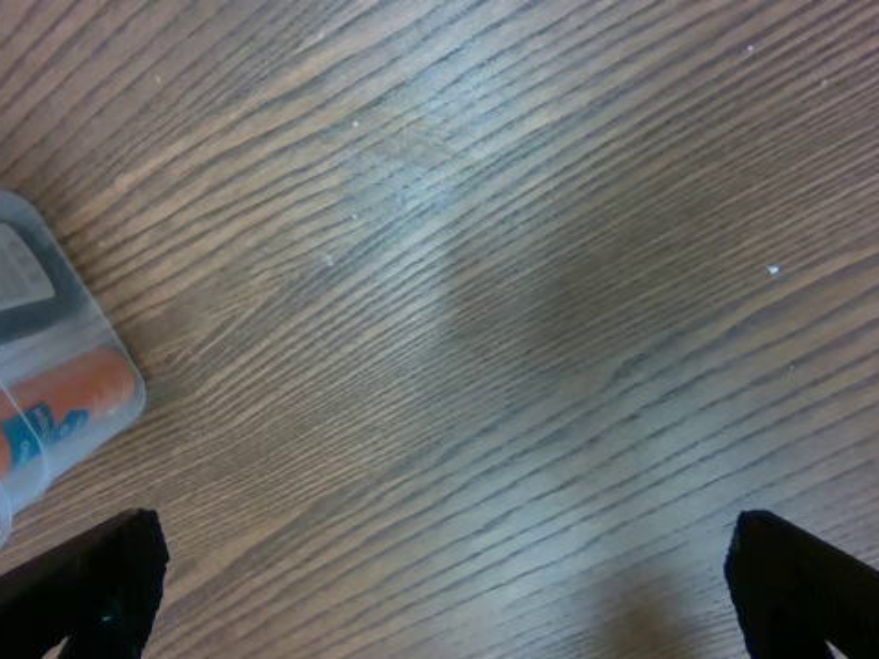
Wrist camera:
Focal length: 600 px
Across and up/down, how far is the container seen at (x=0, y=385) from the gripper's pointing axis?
left 146 millimeters; down 28 millimeters
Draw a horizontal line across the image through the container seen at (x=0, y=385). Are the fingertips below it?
yep
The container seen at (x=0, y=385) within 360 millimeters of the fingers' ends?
yep
